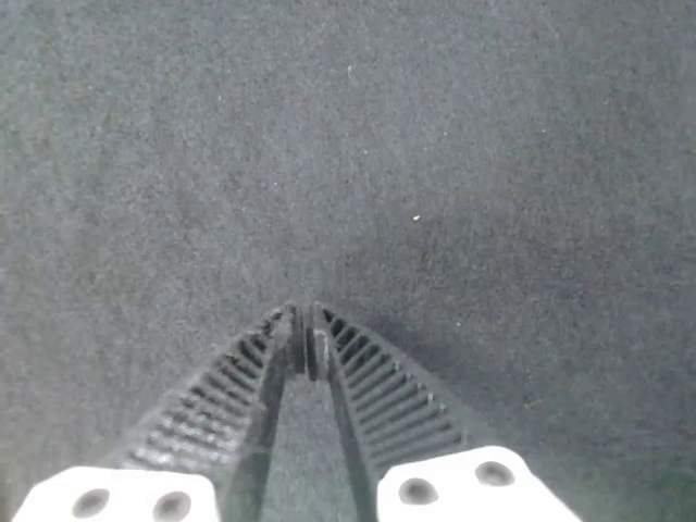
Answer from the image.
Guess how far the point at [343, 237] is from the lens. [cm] 13.8 cm, roughly.
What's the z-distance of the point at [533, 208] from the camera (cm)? The camera is 13.5 cm from the point at [533, 208].
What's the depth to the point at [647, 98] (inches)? I'd say 5.2 in.
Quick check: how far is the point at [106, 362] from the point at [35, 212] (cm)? approx 4.9 cm
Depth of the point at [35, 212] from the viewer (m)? Maybe 0.145 m.
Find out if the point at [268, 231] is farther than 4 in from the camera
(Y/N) Y.
